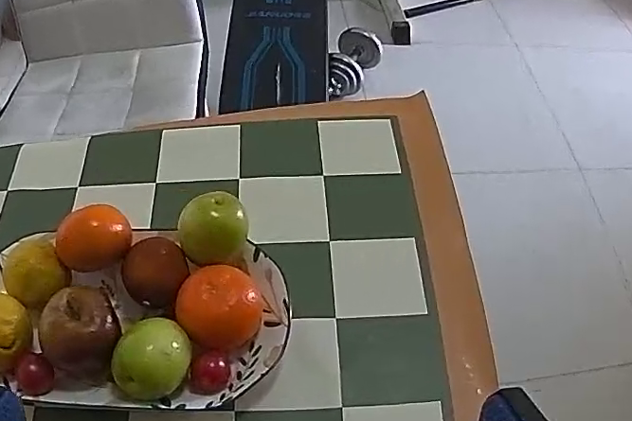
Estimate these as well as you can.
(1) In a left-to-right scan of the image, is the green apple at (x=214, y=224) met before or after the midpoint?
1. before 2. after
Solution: 1
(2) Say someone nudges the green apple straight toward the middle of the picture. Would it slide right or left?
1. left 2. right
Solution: 2
